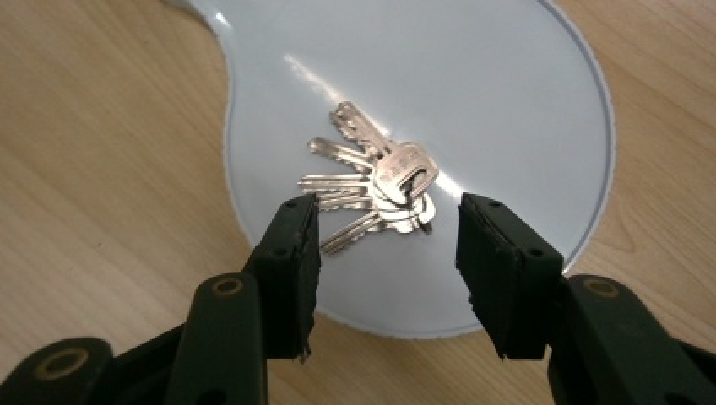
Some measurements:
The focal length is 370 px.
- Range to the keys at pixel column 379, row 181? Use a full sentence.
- Relative to the camera, the keys at pixel column 379, row 181 sit at a depth of 16.3 cm.
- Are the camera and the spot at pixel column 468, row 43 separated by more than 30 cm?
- no
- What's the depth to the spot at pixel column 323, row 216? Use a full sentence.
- The range from the camera to the spot at pixel column 323, row 216 is 16.4 cm.
